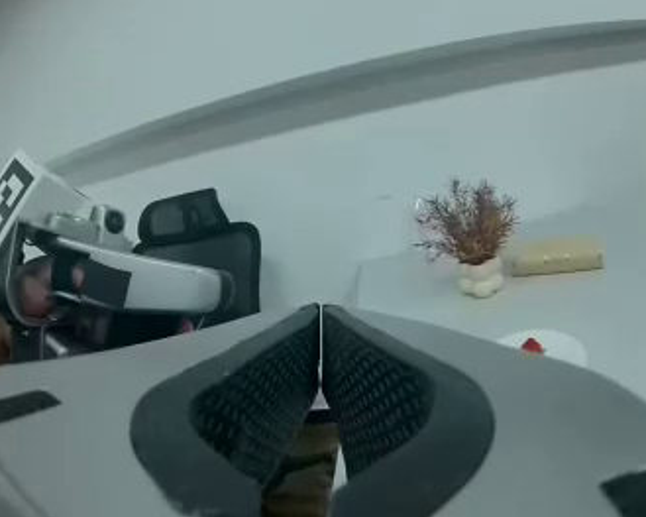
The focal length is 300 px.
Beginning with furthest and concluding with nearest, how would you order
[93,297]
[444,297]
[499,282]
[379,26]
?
[379,26]
[444,297]
[499,282]
[93,297]

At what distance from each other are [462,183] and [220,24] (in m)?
1.14

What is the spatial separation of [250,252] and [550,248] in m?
0.92

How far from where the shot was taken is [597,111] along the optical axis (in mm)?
883

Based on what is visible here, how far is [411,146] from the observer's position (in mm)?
1041

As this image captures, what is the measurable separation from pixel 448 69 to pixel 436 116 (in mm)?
202

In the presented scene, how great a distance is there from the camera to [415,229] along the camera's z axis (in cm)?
112.8

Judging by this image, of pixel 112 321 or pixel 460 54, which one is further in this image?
pixel 460 54

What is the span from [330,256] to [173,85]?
0.93m

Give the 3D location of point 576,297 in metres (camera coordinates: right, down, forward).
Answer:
(0.496, 0.109, 0.505)

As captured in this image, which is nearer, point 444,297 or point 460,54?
point 444,297

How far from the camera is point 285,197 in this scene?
3.792ft

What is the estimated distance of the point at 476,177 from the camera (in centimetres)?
104.3

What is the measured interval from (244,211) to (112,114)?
0.73 m

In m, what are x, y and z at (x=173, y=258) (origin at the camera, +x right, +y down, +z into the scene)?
(-0.556, 0.021, 1.068)

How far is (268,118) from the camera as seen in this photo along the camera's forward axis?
1.08 metres

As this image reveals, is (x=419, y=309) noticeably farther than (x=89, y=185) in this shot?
No

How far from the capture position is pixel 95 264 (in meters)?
0.15

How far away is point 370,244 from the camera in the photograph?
1166mm

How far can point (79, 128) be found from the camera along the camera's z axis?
106.4cm

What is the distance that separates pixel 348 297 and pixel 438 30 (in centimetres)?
107.4

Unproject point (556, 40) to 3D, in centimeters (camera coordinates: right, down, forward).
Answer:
(100.9, -83.2, 81.7)

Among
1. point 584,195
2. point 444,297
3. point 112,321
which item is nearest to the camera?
point 112,321
